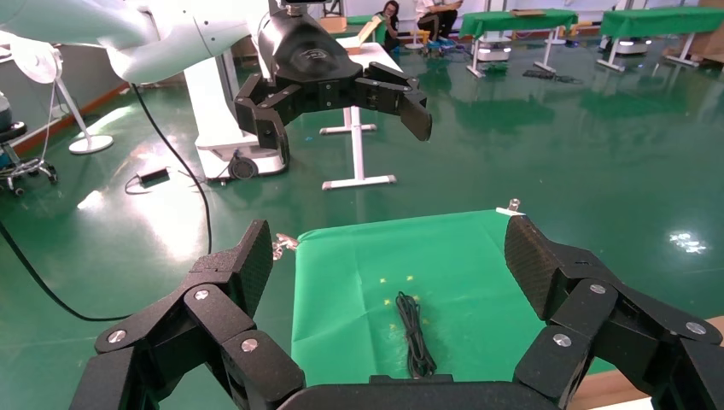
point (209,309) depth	9.4 cm
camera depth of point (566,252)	11.8 cm
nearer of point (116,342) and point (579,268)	Point (116,342)
